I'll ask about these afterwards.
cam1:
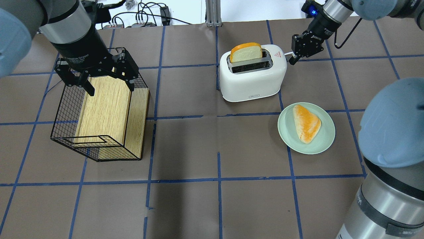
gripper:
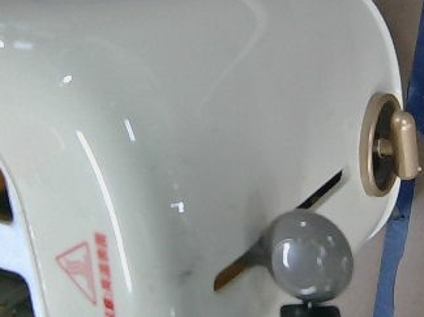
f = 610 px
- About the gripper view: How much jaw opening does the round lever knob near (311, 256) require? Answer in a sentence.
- It's about 25 millimetres across.
